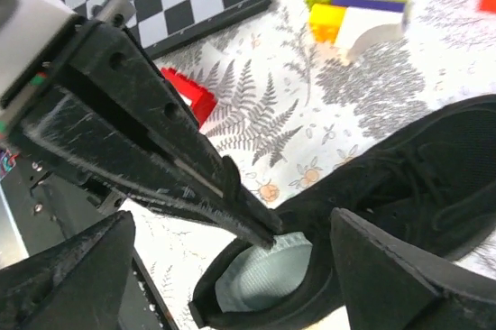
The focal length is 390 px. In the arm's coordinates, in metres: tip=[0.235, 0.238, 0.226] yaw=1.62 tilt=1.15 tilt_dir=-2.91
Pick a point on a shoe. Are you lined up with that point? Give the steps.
Shoe: at (436, 184)
Where the gripper would land if lowered straight down: (270, 227)
Error right in the image ≈ 0.084 m
Error up in the image ≈ 0.032 m
Image right, in the arm's axes = (cos(yaw), sin(yaw)) = (cos(1.62), sin(1.62)) = (-0.049, 0.999)
Image up, in the arm's axes = (-sin(yaw), cos(yaw)) = (-0.999, -0.049)
Move = error right * image right + error up * image up = 0.084 * (-0.049, 0.999) + 0.032 * (-0.999, -0.049) = (-0.036, 0.082) m
Target = tip + move = (0.235, 0.238) + (-0.036, 0.082) = (0.199, 0.320) m
Distance to move = sqrt((-0.036)^2 + 0.082^2) = 0.090 m
Lined up (within 0.02 m)? 0.090 >= 0.02, so no
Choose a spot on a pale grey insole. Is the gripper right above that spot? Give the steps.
Pale grey insole: at (262, 276)
Where the gripper would land if lowered straight down: (270, 227)
Error right in the image ≈ -0.046 m
Error up in the image ≈ -0.027 m
Image right, in the arm's axes = (cos(yaw), sin(yaw)) = (cos(1.62), sin(1.62)) = (-0.049, 0.999)
Image up, in the arm's axes = (-sin(yaw), cos(yaw)) = (-0.999, -0.049)
Move = error right * image right + error up * image up = -0.046 * (-0.049, 0.999) + (-0.027) * (-0.999, -0.049) = (0.029, -0.045) m
Target = tip + move = (0.235, 0.238) + (0.029, -0.045) = (0.264, 0.193) m
Distance to move = sqrt(0.029^2 + (-0.045)^2) = 0.054 m
Lined up (within 0.02 m)? 0.054 >= 0.02, so no
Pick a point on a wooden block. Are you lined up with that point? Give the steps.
Wooden block: at (372, 26)
Where the gripper would land if lowered straight down: (270, 227)
Error right in the image ≈ 0.054 m
Error up in the image ≈ 0.182 m
Image right, in the arm's axes = (cos(yaw), sin(yaw)) = (cos(1.62), sin(1.62)) = (-0.049, 0.999)
Image up, in the arm's axes = (-sin(yaw), cos(yaw)) = (-0.999, -0.049)
Move = error right * image right + error up * image up = 0.054 * (-0.049, 0.999) + 0.182 * (-0.999, -0.049) = (-0.184, 0.045) m
Target = tip + move = (0.235, 0.238) + (-0.184, 0.045) = (0.051, 0.283) m
Distance to move = sqrt((-0.184)^2 + 0.045^2) = 0.189 m
Lined up (within 0.02 m)? 0.189 >= 0.02, so no
